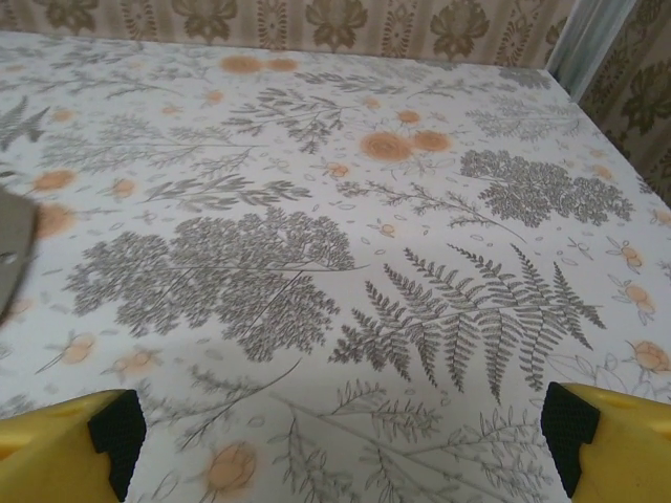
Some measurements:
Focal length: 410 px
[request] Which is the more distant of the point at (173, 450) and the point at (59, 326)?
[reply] The point at (59, 326) lies farther out.
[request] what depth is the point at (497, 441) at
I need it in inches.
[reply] Maybe 7.1in.
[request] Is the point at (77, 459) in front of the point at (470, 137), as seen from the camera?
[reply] Yes.
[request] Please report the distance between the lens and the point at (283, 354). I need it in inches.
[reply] Around 7.9in.
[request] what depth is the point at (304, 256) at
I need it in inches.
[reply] Around 9.6in.
